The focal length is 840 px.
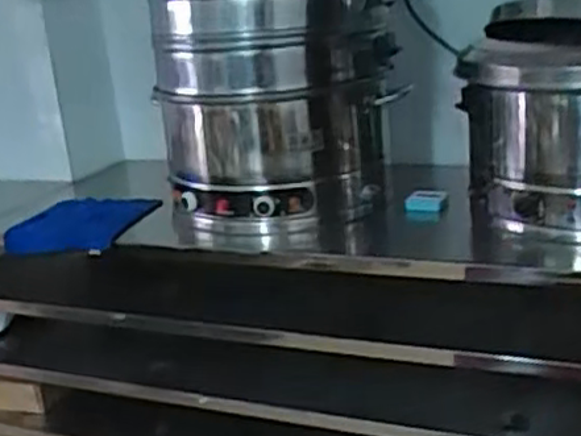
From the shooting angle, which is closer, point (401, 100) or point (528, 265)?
point (528, 265)

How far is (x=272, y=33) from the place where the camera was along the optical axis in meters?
1.43

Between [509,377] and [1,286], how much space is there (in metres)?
1.24

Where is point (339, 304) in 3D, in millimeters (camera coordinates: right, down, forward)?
(94, 168, 1617)

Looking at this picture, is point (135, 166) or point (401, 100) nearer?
point (401, 100)

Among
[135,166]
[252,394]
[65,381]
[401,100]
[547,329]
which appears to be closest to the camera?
[547,329]

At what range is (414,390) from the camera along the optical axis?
1.61 meters

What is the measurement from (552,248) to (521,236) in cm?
6.5

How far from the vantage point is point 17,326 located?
208.3cm

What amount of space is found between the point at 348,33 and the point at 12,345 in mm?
1198

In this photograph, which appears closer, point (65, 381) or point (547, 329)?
point (547, 329)

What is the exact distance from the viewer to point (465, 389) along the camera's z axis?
1.56m

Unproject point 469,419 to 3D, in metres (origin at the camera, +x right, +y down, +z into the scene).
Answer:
(0.338, 0.381, 1.585)

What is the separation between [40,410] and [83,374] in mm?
227

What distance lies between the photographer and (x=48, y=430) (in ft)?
7.05

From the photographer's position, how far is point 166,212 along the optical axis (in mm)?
1875

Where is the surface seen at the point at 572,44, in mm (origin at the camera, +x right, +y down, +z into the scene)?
(446, -275, 1339)

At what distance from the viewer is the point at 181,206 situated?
183.0cm

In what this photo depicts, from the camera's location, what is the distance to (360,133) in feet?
5.57

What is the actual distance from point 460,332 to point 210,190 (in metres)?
0.59

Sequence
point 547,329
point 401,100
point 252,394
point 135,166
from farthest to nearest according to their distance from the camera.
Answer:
point 135,166 > point 252,394 > point 401,100 > point 547,329

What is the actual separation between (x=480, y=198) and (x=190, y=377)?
29.64 inches

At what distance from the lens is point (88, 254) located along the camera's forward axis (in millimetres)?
1834
